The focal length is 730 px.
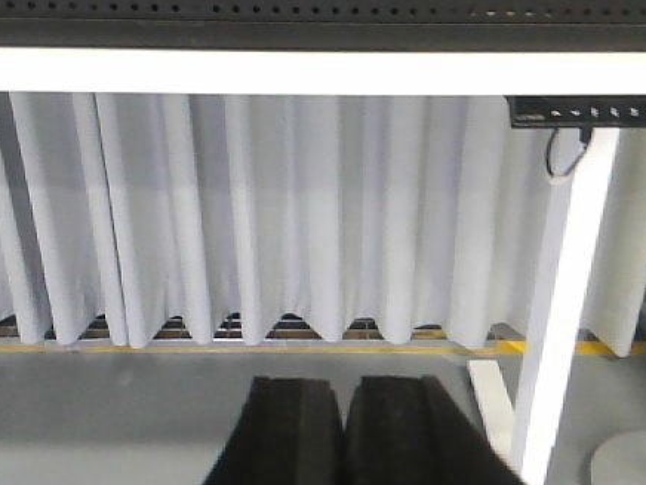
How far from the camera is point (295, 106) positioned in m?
1.364

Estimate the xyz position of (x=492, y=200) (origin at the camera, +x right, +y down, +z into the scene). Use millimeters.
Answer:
(337, -83, 1453)

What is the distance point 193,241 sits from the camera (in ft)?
4.901

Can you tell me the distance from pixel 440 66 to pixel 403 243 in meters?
0.919

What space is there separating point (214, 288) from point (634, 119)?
1098mm

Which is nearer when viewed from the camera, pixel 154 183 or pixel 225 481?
pixel 225 481

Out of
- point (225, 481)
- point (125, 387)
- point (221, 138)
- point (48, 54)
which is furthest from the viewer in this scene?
point (125, 387)

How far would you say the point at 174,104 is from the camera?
1.346 m

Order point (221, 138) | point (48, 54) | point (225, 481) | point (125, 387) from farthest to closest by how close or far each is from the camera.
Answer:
point (125, 387) > point (221, 138) > point (48, 54) > point (225, 481)

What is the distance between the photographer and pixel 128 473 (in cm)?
133.5

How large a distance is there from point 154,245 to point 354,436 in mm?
1477

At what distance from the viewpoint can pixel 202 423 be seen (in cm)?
144.1

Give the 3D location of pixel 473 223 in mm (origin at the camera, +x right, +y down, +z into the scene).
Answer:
(306, -39, 1485)

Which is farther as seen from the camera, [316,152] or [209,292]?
[209,292]

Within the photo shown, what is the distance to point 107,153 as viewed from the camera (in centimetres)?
138.1

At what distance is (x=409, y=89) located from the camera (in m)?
0.611

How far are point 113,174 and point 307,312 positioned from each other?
20.23 inches

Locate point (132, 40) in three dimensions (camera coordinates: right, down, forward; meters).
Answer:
(-0.156, -0.166, 0.612)

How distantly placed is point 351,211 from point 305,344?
33.4 cm

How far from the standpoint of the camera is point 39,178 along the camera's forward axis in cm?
141.0

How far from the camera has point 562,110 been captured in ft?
2.051

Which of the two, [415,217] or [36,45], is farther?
[415,217]

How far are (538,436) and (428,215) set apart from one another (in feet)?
1.671
